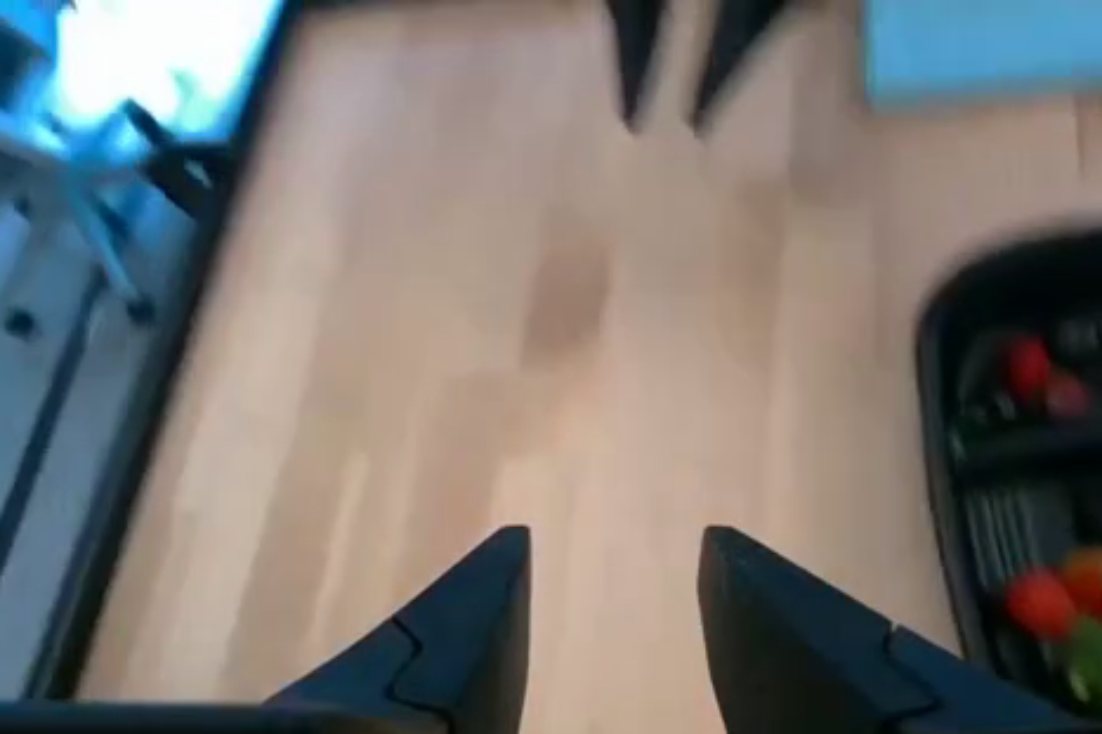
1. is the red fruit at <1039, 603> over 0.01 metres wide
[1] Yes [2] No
1
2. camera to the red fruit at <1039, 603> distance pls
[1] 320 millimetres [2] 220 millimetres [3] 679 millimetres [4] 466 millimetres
1
